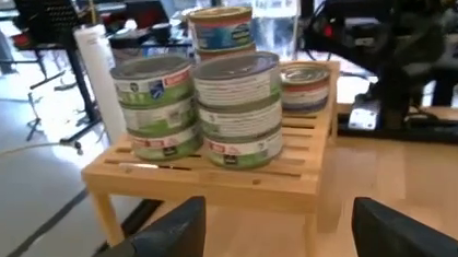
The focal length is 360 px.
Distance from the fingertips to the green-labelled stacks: 273 mm.
